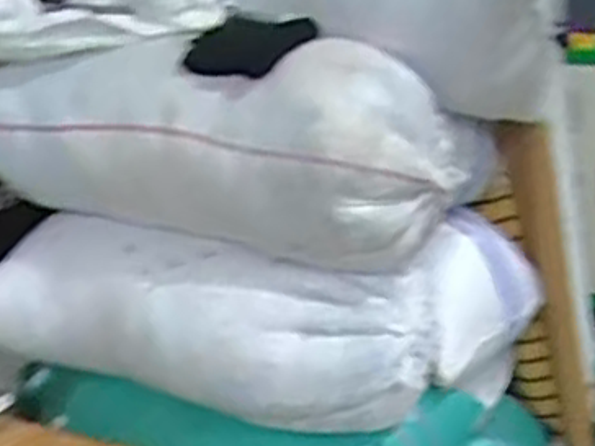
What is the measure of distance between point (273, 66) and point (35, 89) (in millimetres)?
531

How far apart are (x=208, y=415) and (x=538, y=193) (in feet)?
4.044

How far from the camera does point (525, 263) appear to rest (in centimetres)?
243.3

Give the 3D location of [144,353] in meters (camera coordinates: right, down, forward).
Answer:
(-0.300, 0.258, 1.919)

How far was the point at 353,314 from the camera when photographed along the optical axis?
174.5cm

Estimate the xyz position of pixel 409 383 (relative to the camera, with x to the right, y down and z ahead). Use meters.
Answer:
(0.215, 0.308, 1.832)

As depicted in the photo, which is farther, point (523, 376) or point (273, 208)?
point (523, 376)

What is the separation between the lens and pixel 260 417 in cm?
185.1

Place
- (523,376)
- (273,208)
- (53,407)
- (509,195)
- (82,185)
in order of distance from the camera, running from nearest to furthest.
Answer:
1. (273,208)
2. (82,185)
3. (53,407)
4. (509,195)
5. (523,376)

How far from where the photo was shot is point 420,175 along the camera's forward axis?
1.739 metres

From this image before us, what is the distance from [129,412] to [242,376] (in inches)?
13.49

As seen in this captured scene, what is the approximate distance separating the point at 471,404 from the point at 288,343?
0.679 meters

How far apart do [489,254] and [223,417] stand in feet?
2.593

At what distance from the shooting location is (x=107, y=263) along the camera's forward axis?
192.1cm

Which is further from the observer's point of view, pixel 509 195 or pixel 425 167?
pixel 509 195

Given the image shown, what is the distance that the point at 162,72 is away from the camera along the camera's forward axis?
184.9cm

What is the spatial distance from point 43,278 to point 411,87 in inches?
33.72

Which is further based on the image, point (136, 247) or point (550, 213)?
point (550, 213)

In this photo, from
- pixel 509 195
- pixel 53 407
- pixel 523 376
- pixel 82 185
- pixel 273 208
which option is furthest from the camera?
pixel 523 376

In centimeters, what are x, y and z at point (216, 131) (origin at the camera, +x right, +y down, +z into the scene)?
(-15.4, -17.6, 185.4)

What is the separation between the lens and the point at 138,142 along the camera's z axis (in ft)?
5.664

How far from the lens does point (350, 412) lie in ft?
5.776

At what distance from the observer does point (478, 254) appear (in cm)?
219.9
